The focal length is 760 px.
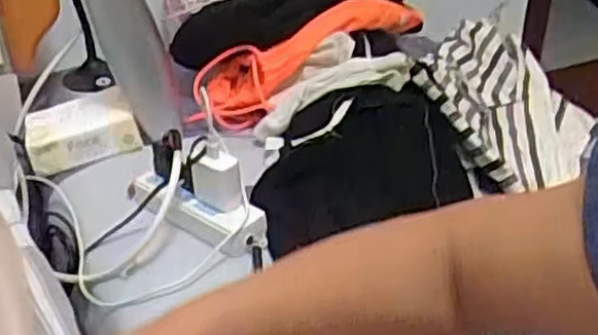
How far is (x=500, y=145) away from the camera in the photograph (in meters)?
0.954

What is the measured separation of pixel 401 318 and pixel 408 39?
84.5 centimetres

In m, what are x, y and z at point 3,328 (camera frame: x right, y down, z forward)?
(-0.254, 0.139, 0.646)

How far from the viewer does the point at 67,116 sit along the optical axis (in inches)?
38.65

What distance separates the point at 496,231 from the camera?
1.355 feet

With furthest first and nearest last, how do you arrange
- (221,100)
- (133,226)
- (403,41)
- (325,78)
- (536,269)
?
(403,41) > (221,100) > (325,78) > (133,226) > (536,269)

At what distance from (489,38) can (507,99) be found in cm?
11.5

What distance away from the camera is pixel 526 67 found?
1.113 meters

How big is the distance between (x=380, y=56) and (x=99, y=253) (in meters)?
0.418

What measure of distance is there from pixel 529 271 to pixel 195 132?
673 millimetres

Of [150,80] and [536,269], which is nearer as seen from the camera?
[536,269]

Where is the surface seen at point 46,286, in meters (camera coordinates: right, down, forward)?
(-0.242, 0.114, 0.721)

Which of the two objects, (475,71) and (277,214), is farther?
(475,71)

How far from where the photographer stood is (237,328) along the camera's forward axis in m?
0.433

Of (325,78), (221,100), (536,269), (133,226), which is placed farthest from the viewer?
(221,100)

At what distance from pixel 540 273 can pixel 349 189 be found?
525 millimetres

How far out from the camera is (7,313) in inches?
26.15

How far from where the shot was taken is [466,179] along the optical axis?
35.32 inches

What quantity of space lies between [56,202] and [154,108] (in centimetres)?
20.6

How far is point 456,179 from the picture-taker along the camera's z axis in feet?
2.921

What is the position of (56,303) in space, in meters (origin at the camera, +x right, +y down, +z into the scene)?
(-0.229, 0.129, 0.709)

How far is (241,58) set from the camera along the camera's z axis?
3.392 feet

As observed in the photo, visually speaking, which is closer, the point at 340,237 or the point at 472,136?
the point at 340,237
